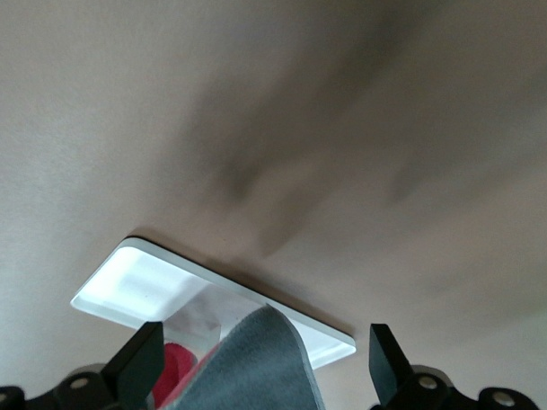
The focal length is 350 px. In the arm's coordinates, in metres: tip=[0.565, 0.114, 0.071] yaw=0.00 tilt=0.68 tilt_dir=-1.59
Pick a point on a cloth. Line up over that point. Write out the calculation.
Cloth: pixel (261, 368)
Going straight down, the gripper lands at: (274, 210)
Gap right in the picture ≈ -0.010 m
Gap up in the picture ≈ -0.082 m
Picture right, in the arm's axes = (cos(yaw), sin(yaw)) = (cos(0.00), sin(0.00)) = (1.000, 0.000)
Picture up, in the arm's axes = (-sin(yaw), cos(yaw)) = (0.000, 1.000)
Move = gap right × picture right + gap up × picture up = -0.010 × (1.000, 0.000) + (-0.082) × (0.000, 1.000) = (-0.010, -0.082) m
Goal = tip + move = (0.565, 0.114) + (-0.010, -0.082) = (0.555, 0.032) m
Distance to move = √((-0.010)² + (-0.082)²) = 0.083 m
Lined up before the move (within 0.02 m)? 0.083 ≥ 0.02, so no
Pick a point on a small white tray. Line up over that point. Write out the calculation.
Small white tray: pixel (144, 284)
Going straight down, the gripper lands at: (274, 210)
Gap right in the picture ≈ -0.105 m
Gap up in the picture ≈ -0.076 m
Picture right, in the arm's axes = (cos(yaw), sin(yaw)) = (cos(0.00), sin(0.00)) = (1.000, 0.000)
Picture up, in the arm's axes = (-sin(yaw), cos(yaw)) = (0.000, 1.000)
Move = gap right × picture right + gap up × picture up = -0.105 × (1.000, 0.000) + (-0.076) × (0.000, 1.000) = (-0.105, -0.076) m
Goal = tip + move = (0.565, 0.114) + (-0.105, -0.076) = (0.460, 0.038) m
Distance to move = √((-0.105)² + (-0.076)²) = 0.130 m
Lined up before the move (within 0.02 m)? 0.130 ≥ 0.02, so no
